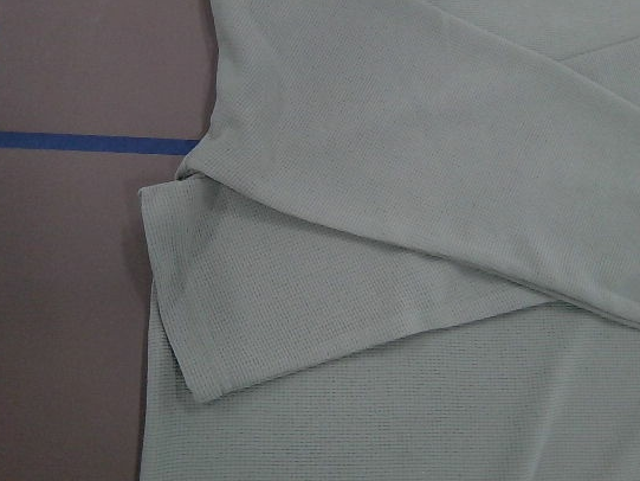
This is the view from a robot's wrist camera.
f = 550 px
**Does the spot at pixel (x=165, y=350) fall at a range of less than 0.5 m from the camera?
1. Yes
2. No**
1.

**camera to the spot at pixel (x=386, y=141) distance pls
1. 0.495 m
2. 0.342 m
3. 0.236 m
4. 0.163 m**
2.

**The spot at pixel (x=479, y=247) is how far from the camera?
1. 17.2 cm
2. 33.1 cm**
2.

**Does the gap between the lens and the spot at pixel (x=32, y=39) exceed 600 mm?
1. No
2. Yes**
1.

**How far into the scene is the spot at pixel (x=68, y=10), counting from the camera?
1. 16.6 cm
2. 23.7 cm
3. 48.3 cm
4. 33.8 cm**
4.

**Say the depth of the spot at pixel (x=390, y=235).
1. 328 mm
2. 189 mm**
1.

